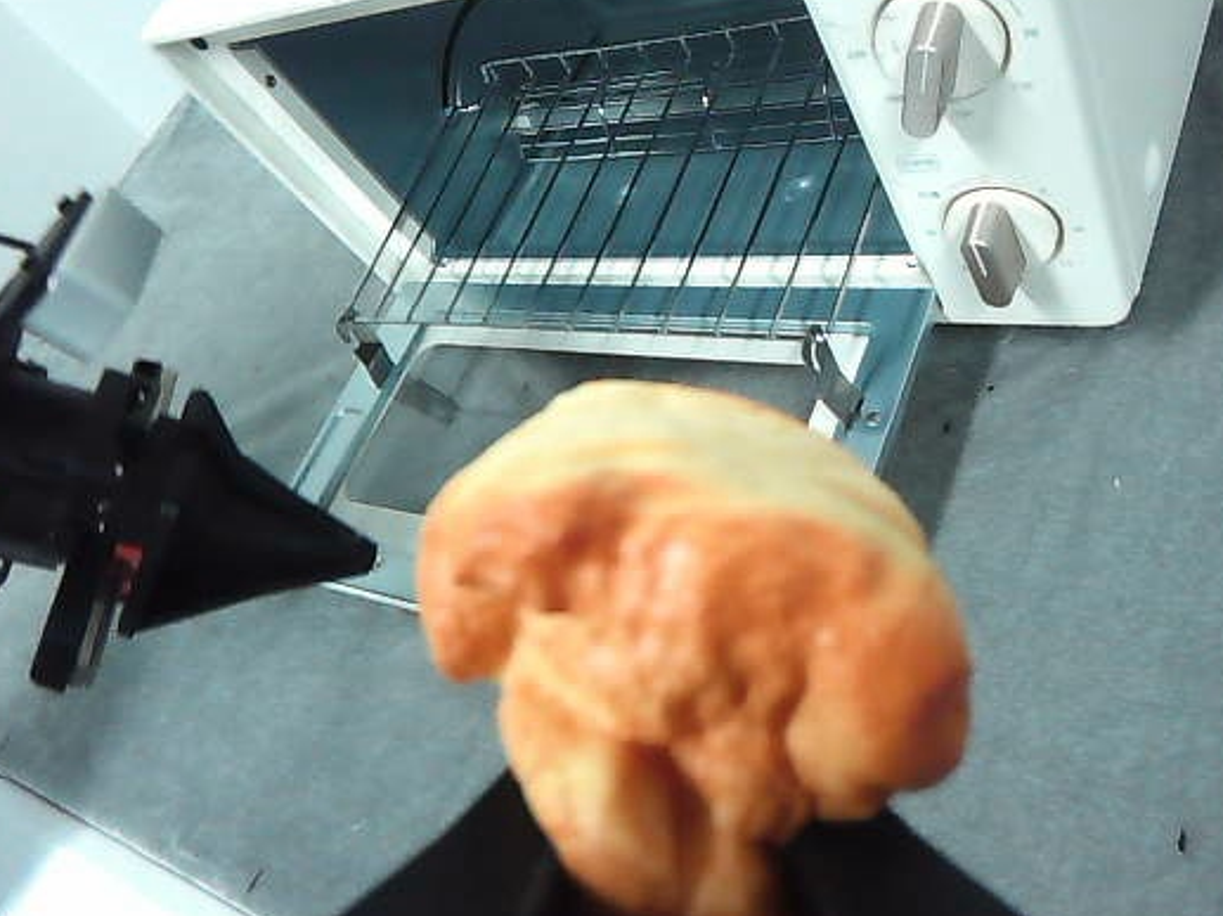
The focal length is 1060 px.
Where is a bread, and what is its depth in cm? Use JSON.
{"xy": [689, 637], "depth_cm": 7.8}
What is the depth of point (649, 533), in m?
0.082
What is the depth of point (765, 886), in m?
0.084
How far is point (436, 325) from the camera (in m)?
0.547
